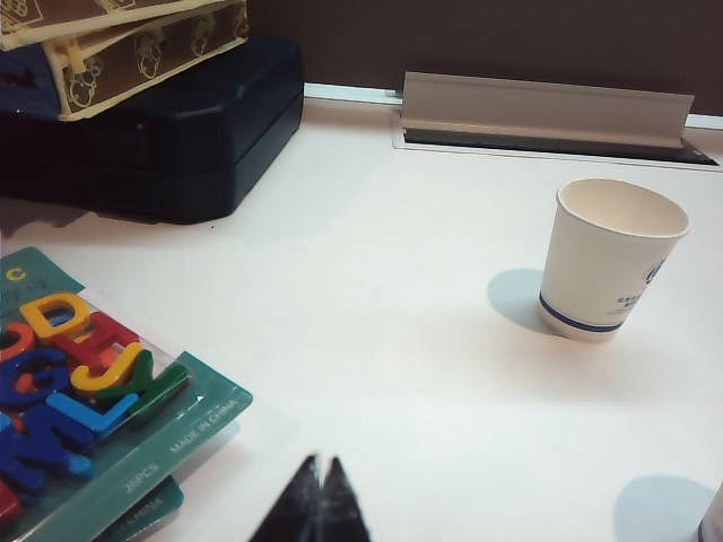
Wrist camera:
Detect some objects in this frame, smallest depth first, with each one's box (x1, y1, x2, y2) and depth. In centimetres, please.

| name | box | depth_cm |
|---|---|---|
| colorful plastic letter pack | [0, 248, 251, 540] | 20.3 |
| white paper cup | [539, 178, 689, 342] | 27.6 |
| brown patterned box | [43, 0, 249, 121] | 33.5 |
| black plastic case | [0, 37, 303, 224] | 36.6 |

